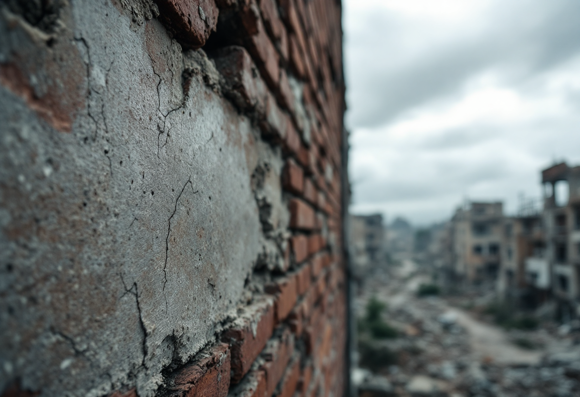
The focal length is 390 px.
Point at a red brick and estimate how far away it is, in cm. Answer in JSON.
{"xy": [250, 336], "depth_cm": 60.7}
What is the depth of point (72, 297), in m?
0.544
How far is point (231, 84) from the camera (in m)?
0.602
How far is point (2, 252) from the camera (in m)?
0.535
